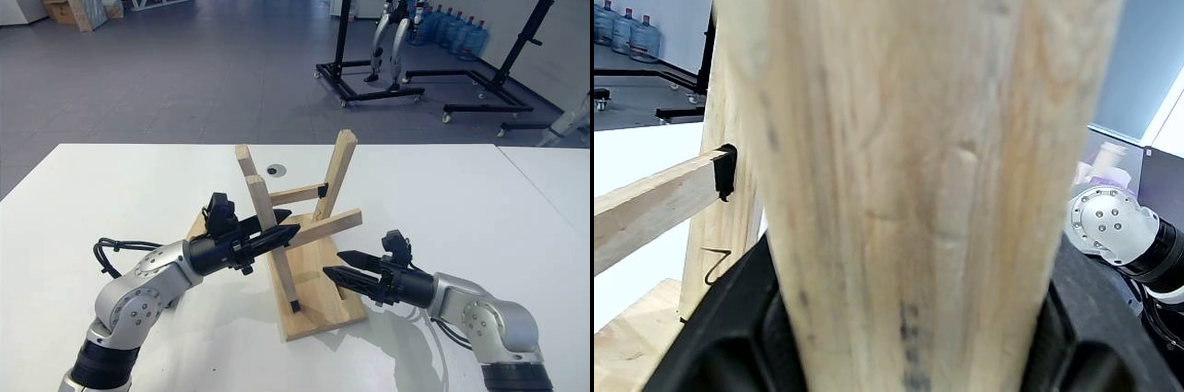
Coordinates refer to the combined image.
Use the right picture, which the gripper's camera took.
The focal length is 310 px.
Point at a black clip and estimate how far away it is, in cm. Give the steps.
Location: (724, 173)
Edges: (723, 145), (723, 201)
Size in pixels = 201 − 145 = 56 px
Physical size ≈ 3.4 cm
Depth = focal length × physical size / size in pixels = 310 × 3.4 / 56 = 18.8 cm
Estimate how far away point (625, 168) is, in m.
0.365
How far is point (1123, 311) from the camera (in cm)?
5.6
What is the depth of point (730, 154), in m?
0.185
